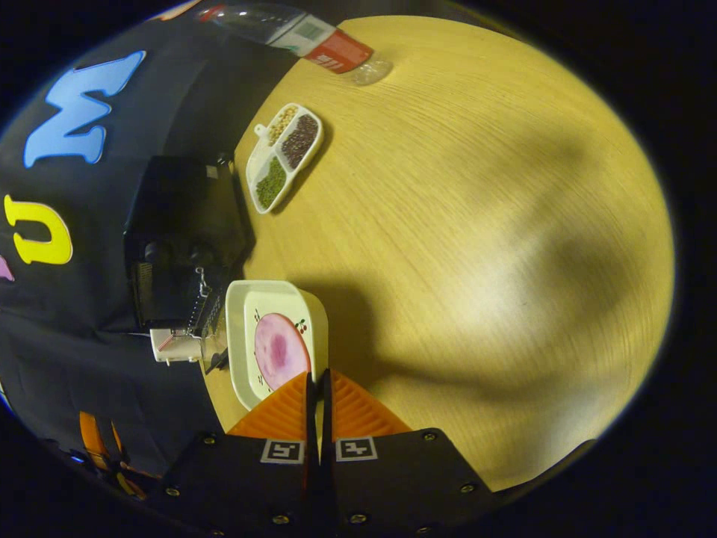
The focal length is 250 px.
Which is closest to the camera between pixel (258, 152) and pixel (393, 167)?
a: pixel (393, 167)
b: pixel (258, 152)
a
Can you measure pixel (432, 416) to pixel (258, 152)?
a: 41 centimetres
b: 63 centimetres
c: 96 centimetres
a
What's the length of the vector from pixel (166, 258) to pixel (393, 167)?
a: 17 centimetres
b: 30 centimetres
b
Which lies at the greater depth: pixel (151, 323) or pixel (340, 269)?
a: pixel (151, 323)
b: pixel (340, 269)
a
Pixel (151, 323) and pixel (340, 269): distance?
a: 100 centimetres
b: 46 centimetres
b
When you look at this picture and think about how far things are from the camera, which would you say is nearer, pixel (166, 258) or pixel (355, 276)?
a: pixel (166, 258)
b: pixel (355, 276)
b
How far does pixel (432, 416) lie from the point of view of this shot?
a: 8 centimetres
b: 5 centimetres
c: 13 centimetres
c
